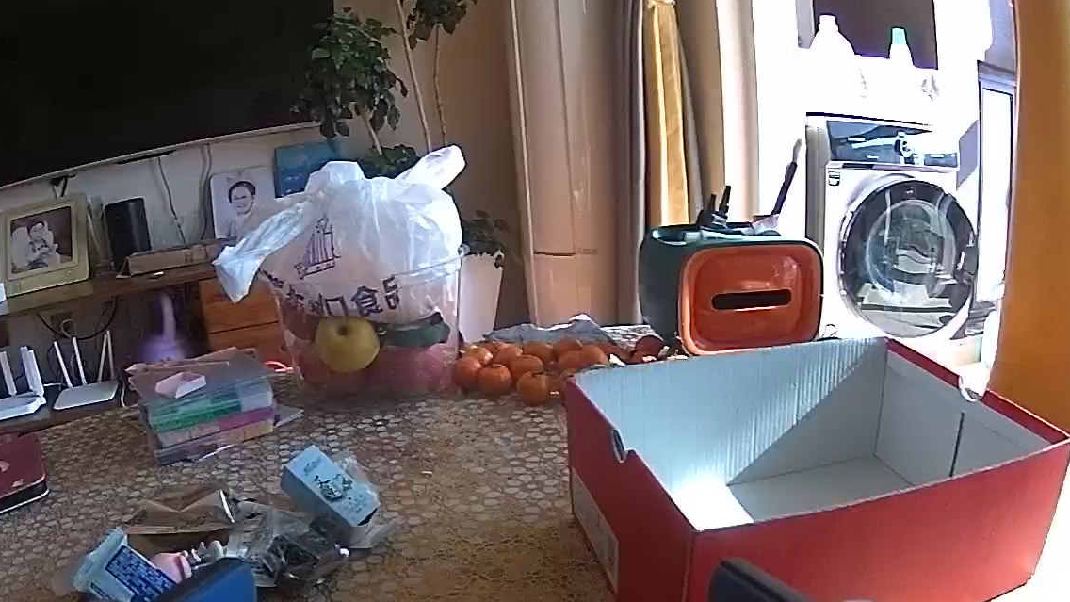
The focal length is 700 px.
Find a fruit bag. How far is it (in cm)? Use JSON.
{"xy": [356, 257], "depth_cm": 65.8}
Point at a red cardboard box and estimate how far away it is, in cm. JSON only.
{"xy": [842, 465], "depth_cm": 53.2}
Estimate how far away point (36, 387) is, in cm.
180.4
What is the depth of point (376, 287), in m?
0.678
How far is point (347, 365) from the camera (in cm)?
71.7
